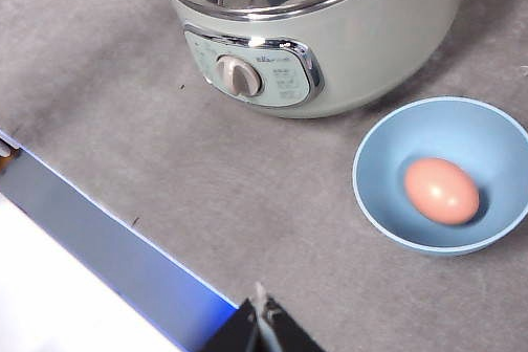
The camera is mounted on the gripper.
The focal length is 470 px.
Q1. How much is the width of the brownish-orange egg at pixel (441,190)?
(A) 41mm
(B) 9mm
(C) 19mm
(D) 4mm
A1. A

Q2. What is the real-world size of the brownish-orange egg at pixel (441,190) at its longest?
(A) 58mm
(B) 35mm
(C) 21mm
A2. A

Q3. Distance of the plate at pixel (504,140) from the lens?
(A) 182mm
(B) 336mm
A3. B

